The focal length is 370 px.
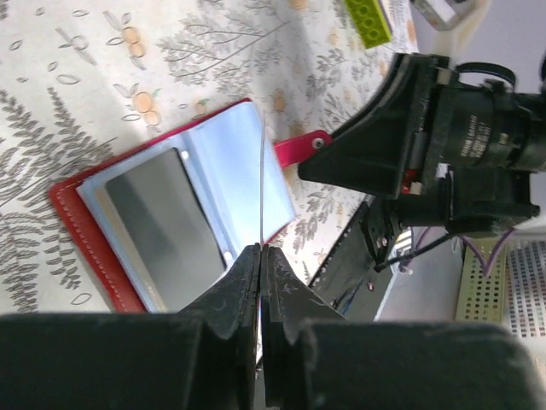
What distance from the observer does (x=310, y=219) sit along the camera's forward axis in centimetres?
34.1

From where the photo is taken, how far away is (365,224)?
41.9cm

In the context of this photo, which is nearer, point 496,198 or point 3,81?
point 3,81

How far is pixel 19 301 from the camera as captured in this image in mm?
153

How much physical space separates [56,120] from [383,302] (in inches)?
16.19

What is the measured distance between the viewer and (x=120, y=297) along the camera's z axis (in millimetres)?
183

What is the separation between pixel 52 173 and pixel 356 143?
20.4cm

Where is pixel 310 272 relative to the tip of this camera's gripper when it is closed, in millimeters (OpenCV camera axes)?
(38, 41, 188)

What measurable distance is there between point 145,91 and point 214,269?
0.113 m

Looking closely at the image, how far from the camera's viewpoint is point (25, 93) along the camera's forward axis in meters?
0.160

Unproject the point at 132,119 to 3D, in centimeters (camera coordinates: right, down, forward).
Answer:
(-7.7, -4.7, 20.1)

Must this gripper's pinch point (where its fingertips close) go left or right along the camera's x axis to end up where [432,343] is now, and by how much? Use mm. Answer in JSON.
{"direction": "right", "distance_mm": 18}

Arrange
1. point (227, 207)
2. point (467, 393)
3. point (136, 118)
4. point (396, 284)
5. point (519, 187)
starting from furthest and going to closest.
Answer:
point (396, 284), point (519, 187), point (227, 207), point (136, 118), point (467, 393)

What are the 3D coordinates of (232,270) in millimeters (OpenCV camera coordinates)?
(-12, 20, 111)

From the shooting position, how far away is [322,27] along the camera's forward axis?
0.379 meters

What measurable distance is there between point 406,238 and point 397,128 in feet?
0.925

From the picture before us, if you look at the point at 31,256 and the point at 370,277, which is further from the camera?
the point at 370,277

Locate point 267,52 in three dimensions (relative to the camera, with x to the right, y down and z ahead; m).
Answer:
(-0.005, -0.125, 0.301)

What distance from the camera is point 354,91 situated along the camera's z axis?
0.432 m

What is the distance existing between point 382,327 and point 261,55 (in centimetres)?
29.3

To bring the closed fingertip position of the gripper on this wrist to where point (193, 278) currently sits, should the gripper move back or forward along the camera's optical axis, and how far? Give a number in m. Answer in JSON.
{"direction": "forward", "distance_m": 0.065}

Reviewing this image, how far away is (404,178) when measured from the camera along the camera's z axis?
0.278m

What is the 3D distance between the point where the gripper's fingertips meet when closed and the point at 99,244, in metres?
0.085

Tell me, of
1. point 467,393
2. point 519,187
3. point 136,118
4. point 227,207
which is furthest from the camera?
point 519,187

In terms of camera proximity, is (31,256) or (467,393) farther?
(31,256)

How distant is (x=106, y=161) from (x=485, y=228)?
1.240 ft

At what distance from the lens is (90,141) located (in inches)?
7.17
